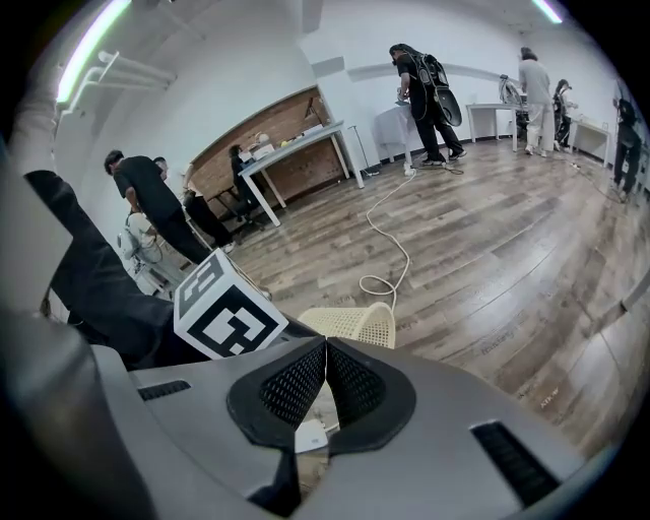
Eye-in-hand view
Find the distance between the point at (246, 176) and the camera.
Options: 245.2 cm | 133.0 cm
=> 133.0 cm
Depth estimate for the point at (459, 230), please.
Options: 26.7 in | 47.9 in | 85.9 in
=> 26.7 in
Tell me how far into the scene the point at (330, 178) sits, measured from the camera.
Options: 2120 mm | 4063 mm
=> 2120 mm
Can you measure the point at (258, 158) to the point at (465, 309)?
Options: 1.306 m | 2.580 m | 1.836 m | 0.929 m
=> 1.836 m
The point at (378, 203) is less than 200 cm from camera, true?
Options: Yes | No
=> Yes
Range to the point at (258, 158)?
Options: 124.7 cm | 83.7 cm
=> 124.7 cm
